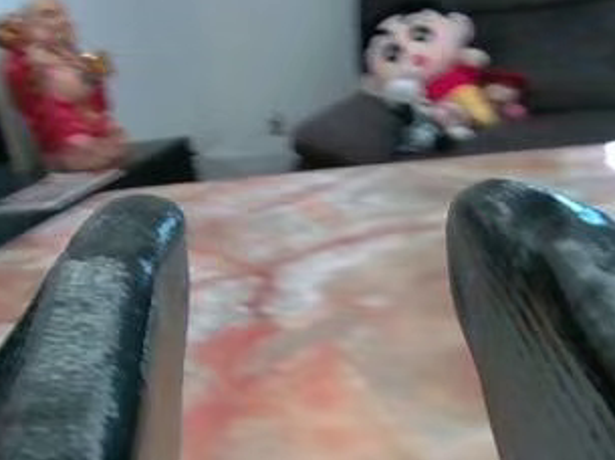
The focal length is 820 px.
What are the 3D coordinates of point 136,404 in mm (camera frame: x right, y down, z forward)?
(-13, 13, 59)

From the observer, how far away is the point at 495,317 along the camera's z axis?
0.273 feet

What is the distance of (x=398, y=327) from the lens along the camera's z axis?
51.2cm

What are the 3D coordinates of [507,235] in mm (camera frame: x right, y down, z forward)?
(19, 1, 82)

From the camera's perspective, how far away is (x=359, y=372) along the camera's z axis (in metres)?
0.461

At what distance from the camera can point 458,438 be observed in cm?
38.3

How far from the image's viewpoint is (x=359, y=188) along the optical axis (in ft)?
2.749

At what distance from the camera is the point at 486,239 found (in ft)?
0.279

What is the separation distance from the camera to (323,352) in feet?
1.621

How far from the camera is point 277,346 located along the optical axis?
20.31 inches

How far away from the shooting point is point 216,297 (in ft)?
2.036

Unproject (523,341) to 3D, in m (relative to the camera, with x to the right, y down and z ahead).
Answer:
(0.020, 0.010, 0.076)
